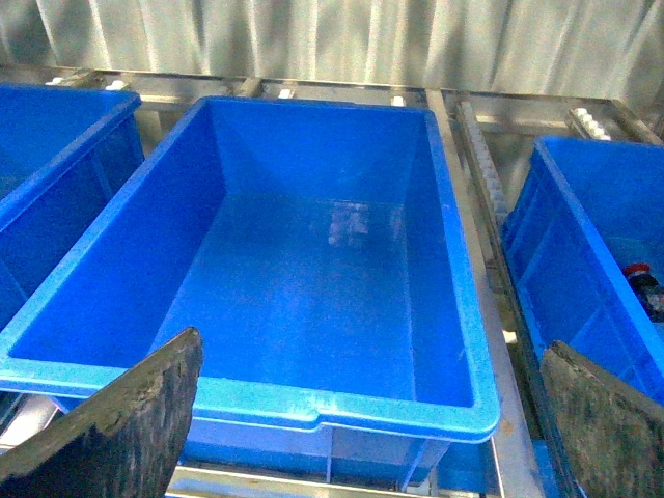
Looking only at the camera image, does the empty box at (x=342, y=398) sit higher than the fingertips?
no
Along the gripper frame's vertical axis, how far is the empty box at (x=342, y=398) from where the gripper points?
down by 5.3 inches
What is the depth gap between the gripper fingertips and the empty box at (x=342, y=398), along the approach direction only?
3.9 inches
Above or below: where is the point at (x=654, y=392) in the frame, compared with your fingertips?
below
